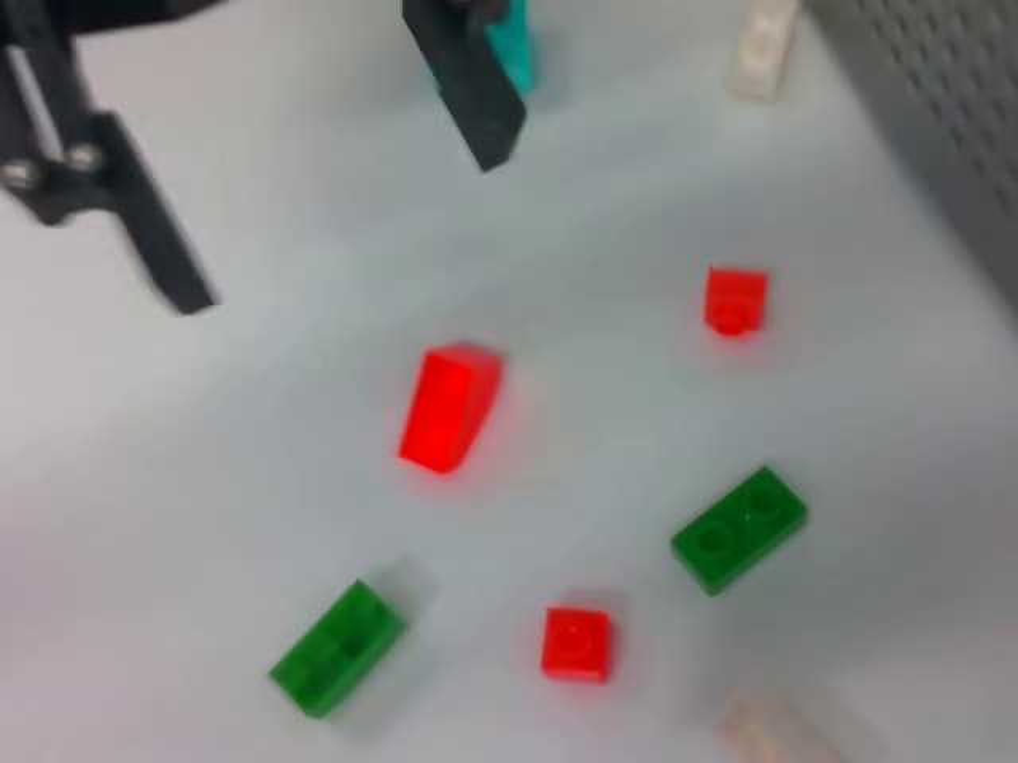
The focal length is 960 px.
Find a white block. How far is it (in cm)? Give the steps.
Location: (765, 40)
Endpoints: (739, 40), (788, 53)
Size in the image = √((788 − 739)² + (53 − 40)²) = 51 px
Real size ≈ 1.6 cm
Distance = focal length × real size / size in the image = 960 × 1.6 / 51 = 30.1 cm
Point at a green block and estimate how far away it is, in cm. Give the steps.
Location: (761, 512)
Endpoints: (687, 570), (789, 491)
Size in the image = √((789 − 687)² + (570 − 491)²) = 129 px
Real size ≈ 3.2 cm
Distance = focal length × real size / size in the image = 960 × 3.2 / 129 = 23.8 cm
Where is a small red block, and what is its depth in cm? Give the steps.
Location: (457, 382)
Endpoints: (415, 396), (483, 416)
Size in the image = √((483 − 415)² + (416 − 396)²) = 71 px
Real size ≈ 2.1 cm
Distance = focal length × real size / size in the image = 960 × 2.1 / 71 = 28.4 cm
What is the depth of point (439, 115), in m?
0.32
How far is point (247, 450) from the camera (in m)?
0.28
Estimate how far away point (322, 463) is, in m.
0.28
